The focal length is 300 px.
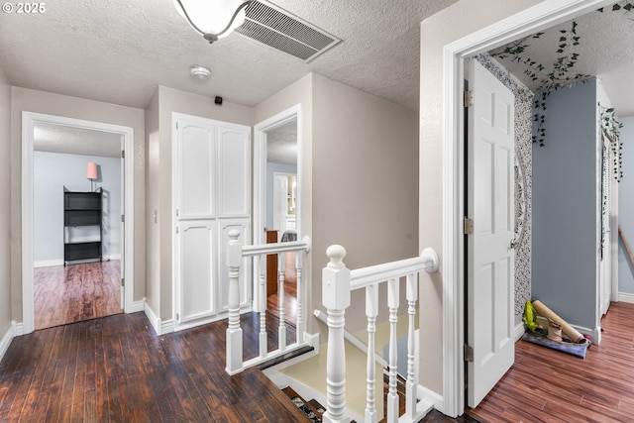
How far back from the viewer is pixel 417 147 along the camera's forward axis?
11.9 ft

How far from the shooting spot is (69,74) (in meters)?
2.52

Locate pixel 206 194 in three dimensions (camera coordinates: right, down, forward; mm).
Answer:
(-1138, -174, 3061)

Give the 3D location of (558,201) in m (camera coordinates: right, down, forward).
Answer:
(2.25, -0.09, 2.77)

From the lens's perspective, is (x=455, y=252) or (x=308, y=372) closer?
(x=455, y=252)

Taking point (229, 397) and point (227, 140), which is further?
point (227, 140)

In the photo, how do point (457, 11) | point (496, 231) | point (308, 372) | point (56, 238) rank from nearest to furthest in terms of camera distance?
1. point (457, 11)
2. point (496, 231)
3. point (308, 372)
4. point (56, 238)

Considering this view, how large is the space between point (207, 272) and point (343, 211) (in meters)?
1.54

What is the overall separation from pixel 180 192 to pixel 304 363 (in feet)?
6.34

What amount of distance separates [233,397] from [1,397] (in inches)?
57.2

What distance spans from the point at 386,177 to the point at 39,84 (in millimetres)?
3429

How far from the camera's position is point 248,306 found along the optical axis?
3344mm

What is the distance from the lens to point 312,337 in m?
2.52

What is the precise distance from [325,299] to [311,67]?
77.7 inches

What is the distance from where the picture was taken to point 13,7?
5.51ft

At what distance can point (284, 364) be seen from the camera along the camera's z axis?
2.30 meters

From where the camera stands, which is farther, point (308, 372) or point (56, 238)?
point (56, 238)

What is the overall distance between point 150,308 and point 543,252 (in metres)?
4.01

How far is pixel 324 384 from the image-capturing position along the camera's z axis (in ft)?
7.64

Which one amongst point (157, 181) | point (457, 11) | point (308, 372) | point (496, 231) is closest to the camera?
point (457, 11)

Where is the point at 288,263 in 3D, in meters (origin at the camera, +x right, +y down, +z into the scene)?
(-0.63, 1.16, 6.66)

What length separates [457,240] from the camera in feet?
5.38

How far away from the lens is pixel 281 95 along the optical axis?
2.92 m
